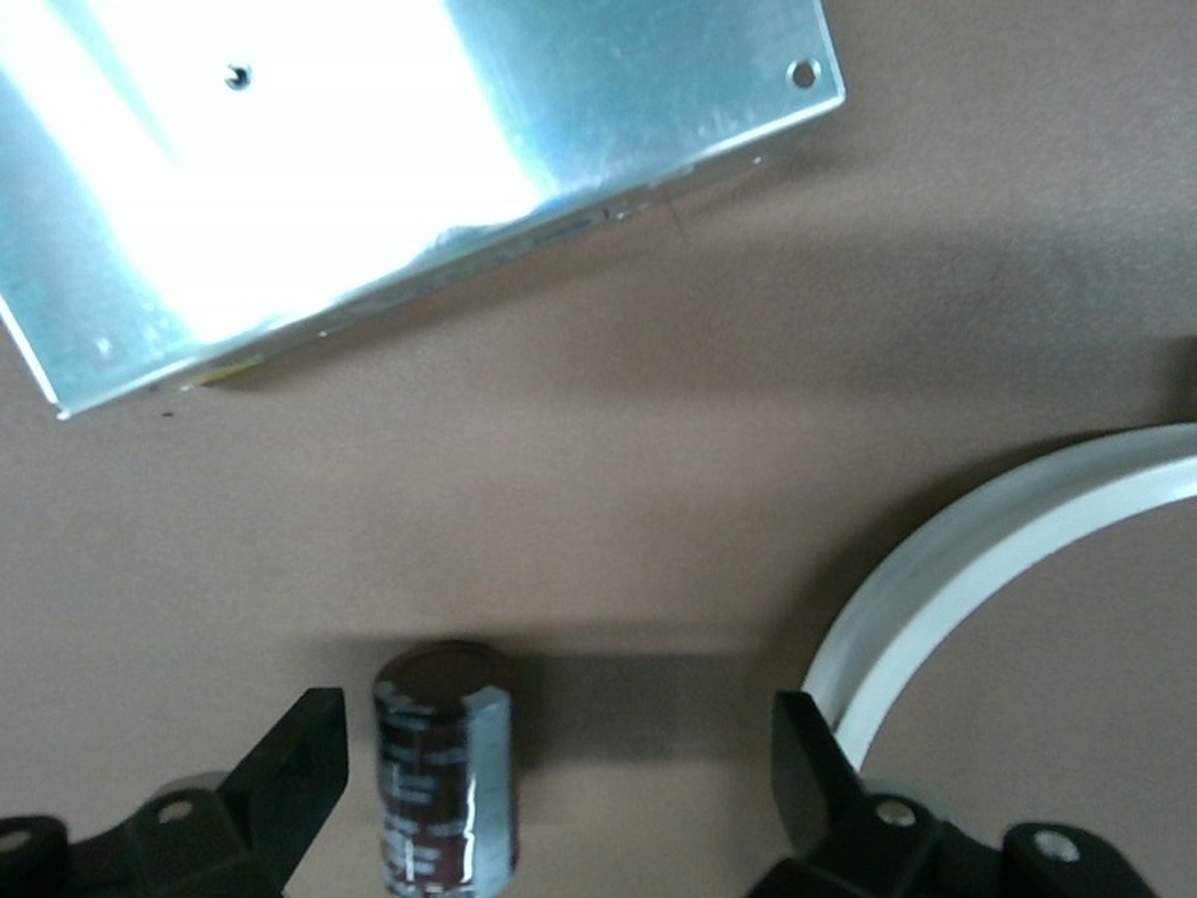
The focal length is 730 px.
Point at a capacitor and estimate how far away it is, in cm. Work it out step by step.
Pixel: (447, 779)
Opposite edges: (376, 773), (512, 768)
Size in pixels = sqrt((512 - 376)^2 + (773 - 768)^2) = 136 px
Actual size ≈ 2.7 cm
Distance from the camera = focal length * actual size / size in pixels = 730 * 2.7 / 136 = 14.5 cm
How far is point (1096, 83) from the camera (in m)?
0.133
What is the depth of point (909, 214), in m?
0.139
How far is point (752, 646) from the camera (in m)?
0.162
